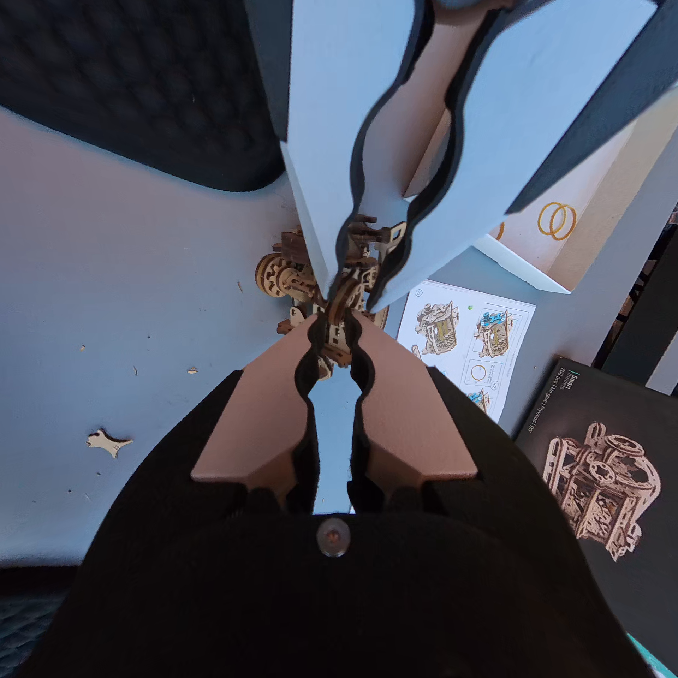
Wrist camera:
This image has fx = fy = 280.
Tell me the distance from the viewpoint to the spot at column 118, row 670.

3.7 centimeters

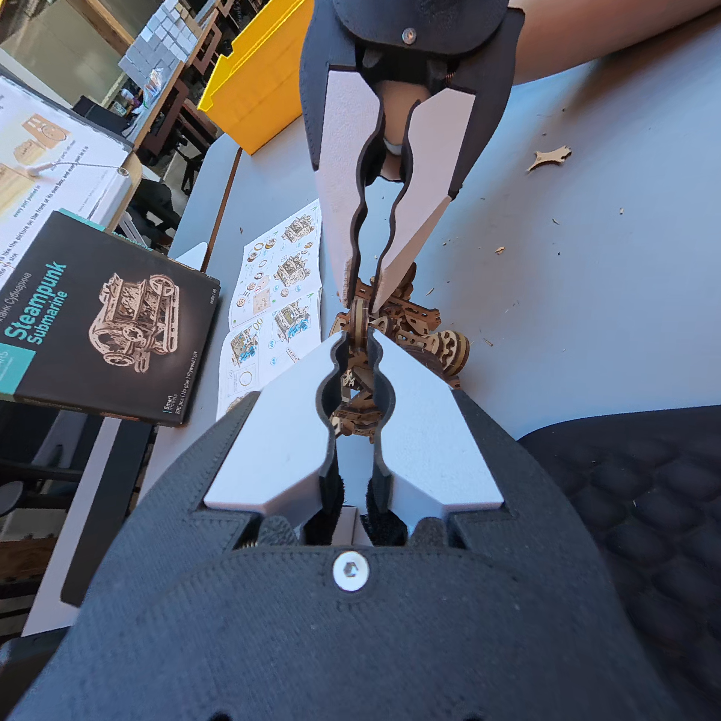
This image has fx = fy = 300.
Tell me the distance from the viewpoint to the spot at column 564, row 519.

6.1 centimeters

